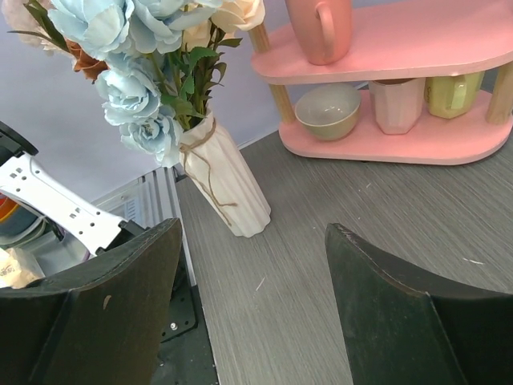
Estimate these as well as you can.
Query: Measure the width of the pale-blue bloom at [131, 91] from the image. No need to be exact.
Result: Roughly 51 mm.
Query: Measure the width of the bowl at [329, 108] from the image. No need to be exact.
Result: Roughly 115 mm.
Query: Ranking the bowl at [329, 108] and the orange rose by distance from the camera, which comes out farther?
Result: The bowl.
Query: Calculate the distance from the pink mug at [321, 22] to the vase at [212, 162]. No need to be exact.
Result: Roughly 212 mm.
